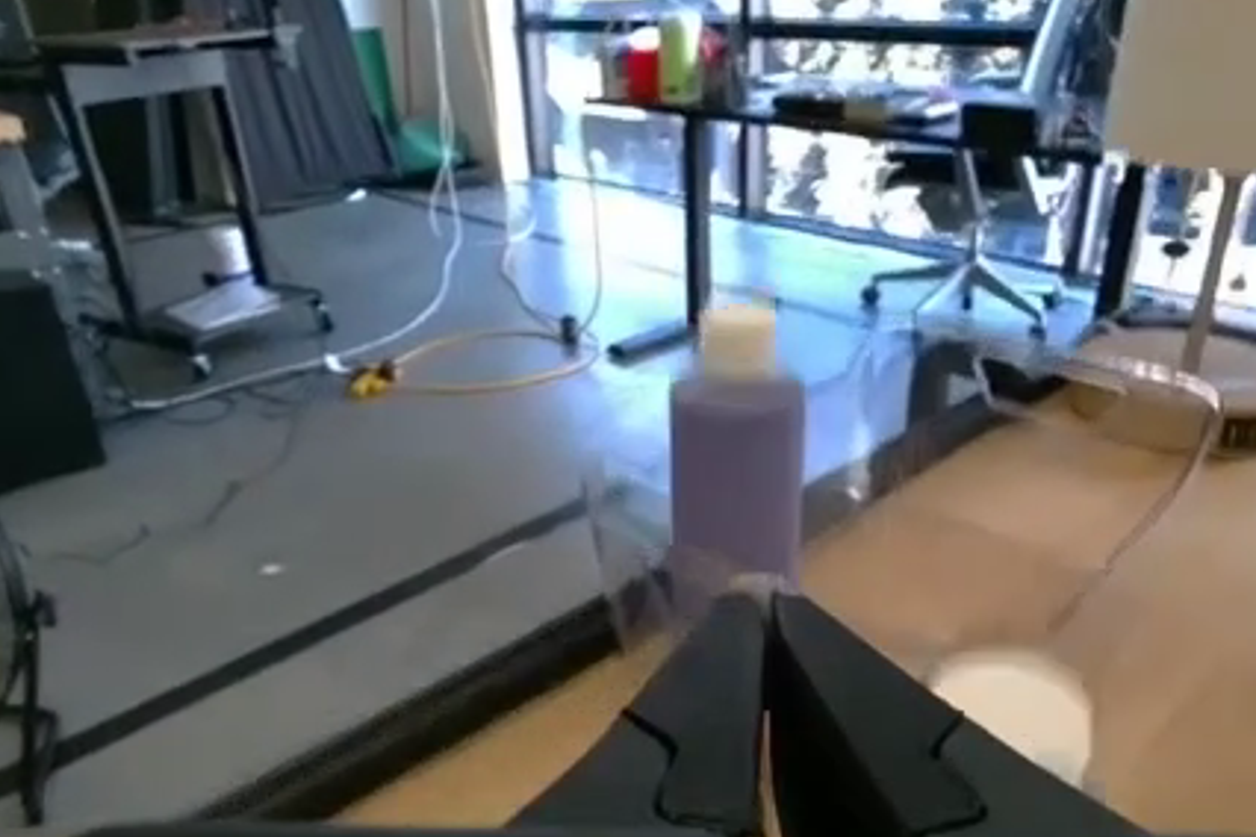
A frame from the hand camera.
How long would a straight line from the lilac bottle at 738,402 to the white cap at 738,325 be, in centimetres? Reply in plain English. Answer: A string stretched from the lilac bottle at 738,402 to the white cap at 738,325 would measure 2.6 cm.
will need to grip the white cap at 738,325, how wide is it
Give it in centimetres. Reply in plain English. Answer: The white cap at 738,325 is approximately 2.5 cm in width.
